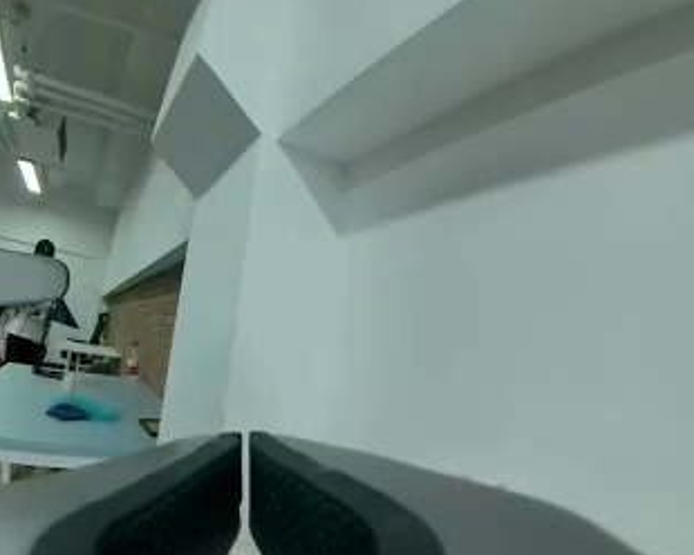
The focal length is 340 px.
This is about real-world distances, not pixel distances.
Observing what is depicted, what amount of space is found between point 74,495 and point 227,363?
0.470 m

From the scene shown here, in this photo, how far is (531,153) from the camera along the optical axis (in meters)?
0.410

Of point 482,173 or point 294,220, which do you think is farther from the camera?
point 294,220

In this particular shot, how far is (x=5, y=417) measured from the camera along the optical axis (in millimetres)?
591

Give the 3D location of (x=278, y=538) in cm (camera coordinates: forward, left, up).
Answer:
(8.4, 1.5, -7.6)

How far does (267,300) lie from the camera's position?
537mm

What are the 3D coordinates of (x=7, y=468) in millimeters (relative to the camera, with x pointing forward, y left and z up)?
(1048, 1691, -1073)

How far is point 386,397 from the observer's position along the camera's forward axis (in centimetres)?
50.5

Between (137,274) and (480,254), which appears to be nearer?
(480,254)

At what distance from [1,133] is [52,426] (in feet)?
10.898

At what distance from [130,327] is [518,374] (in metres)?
2.714

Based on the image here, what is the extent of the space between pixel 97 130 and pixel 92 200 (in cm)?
205.4

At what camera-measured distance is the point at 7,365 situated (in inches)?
42.54

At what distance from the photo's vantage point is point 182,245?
1.110 meters

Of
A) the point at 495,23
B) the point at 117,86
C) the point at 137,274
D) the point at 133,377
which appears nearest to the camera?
the point at 495,23

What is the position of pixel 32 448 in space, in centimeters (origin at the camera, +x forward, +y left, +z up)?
(53.8, 73.4, -44.4)

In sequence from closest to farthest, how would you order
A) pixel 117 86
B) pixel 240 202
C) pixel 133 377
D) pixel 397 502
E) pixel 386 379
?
1. pixel 397 502
2. pixel 386 379
3. pixel 240 202
4. pixel 133 377
5. pixel 117 86

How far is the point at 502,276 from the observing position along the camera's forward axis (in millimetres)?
419

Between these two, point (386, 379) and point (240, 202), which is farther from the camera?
point (240, 202)

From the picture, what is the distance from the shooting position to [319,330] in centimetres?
59.7

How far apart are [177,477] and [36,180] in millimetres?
5163

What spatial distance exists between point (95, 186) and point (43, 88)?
2572 millimetres

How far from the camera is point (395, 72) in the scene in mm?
428
